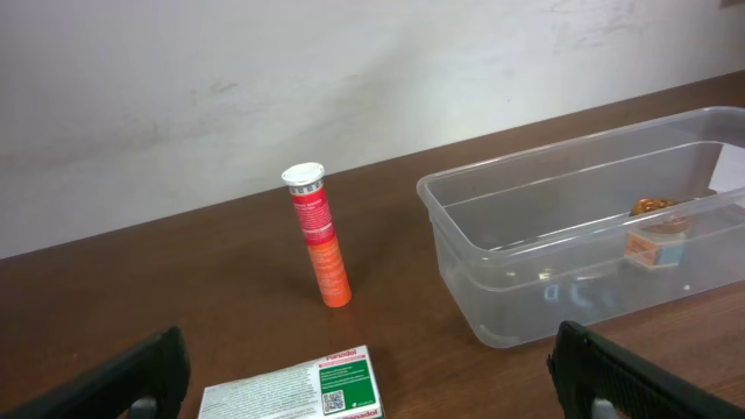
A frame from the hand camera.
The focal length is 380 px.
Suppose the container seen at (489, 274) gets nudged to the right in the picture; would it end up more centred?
no
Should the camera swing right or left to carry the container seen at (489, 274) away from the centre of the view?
left
